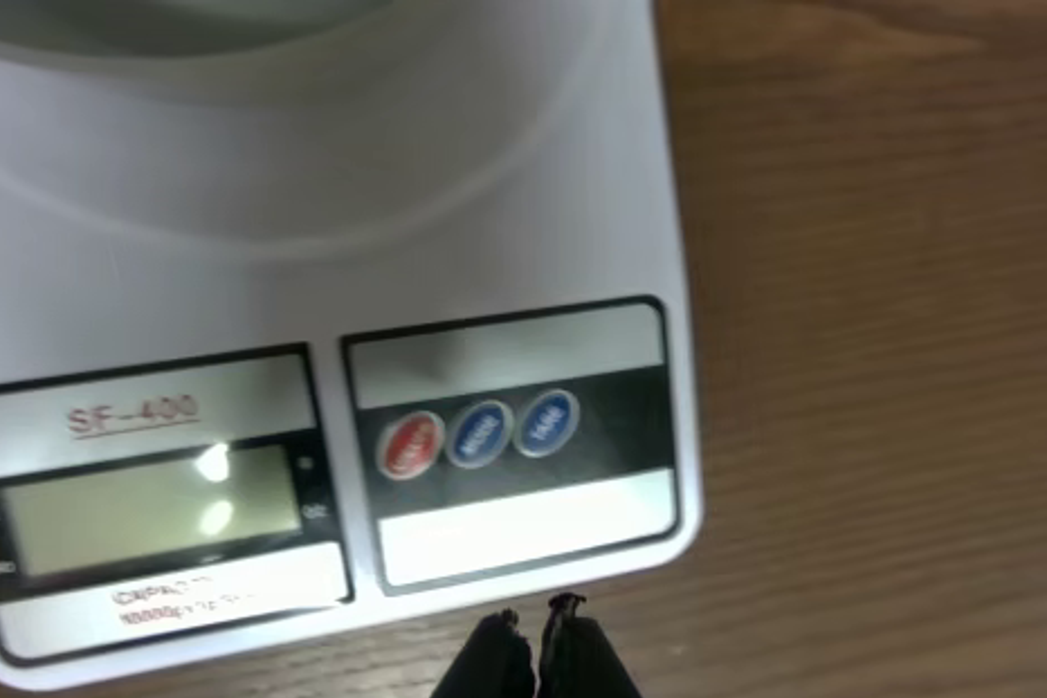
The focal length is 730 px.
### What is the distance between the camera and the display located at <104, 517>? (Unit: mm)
Close to 139 millimetres.

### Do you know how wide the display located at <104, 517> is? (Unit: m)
Roughly 0.018 metres.

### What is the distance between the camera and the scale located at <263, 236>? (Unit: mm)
That's 135 millimetres.

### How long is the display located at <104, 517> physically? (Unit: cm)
I make the display located at <104, 517> about 5.1 centimetres.

